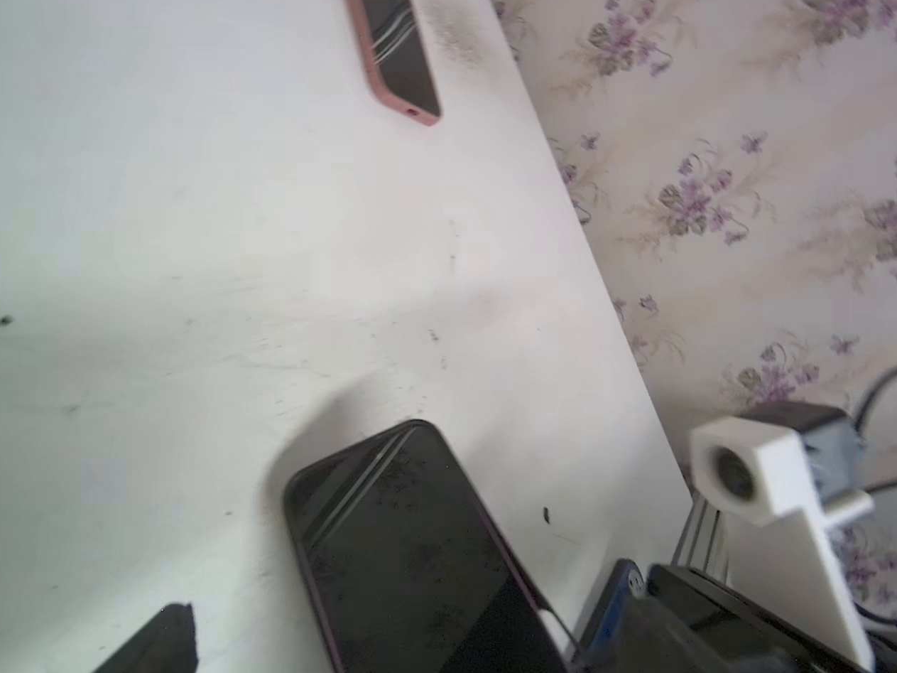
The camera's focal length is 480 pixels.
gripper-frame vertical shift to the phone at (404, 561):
down 0.067 meters
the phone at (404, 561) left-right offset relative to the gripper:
left 0.004 meters
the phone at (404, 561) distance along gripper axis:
0.074 meters
